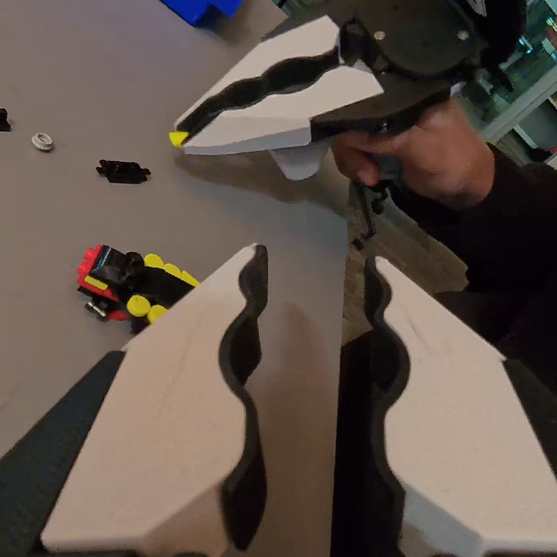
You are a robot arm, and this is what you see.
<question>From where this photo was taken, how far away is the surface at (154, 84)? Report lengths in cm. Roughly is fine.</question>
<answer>approx. 32 centimetres</answer>
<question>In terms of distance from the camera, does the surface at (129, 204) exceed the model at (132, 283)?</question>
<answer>yes</answer>
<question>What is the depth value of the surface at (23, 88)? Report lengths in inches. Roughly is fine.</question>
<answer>approx. 10 inches</answer>
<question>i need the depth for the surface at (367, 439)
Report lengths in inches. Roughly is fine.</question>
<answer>approx. 10 inches</answer>
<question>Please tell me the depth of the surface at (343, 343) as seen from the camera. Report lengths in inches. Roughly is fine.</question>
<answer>approx. 12 inches</answer>
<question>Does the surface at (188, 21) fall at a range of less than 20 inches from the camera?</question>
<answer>yes</answer>
